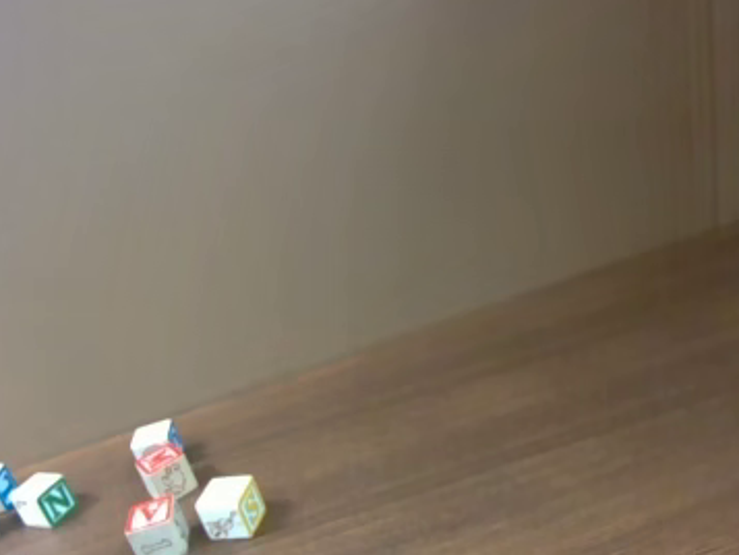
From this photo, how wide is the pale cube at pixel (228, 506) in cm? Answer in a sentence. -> Width-wise, the pale cube at pixel (228, 506) comes in at 4.2 cm.
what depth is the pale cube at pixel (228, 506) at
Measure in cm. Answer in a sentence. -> The pale cube at pixel (228, 506) sits 42.4 cm from the camera.
